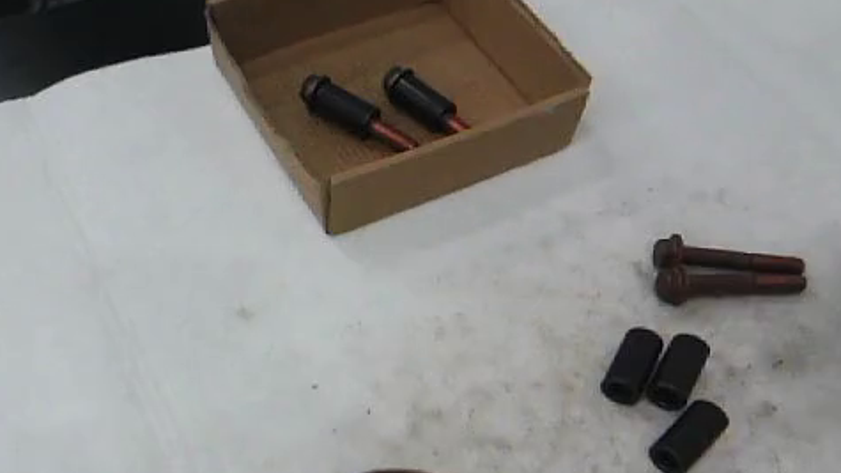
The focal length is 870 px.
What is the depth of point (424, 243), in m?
0.446
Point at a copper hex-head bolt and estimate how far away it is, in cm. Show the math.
Pixel: (671, 250)
Edge pixels: (653, 250), (797, 257)
Apparent size = √((797 - 653)² + (257 - 250)²) = 144 px
Real size ≈ 7.1 cm
Depth = focal length × real size / apparent size = 870 × 7.1 / 144 = 42.9 cm
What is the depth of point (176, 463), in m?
0.372
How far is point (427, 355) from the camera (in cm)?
40.8
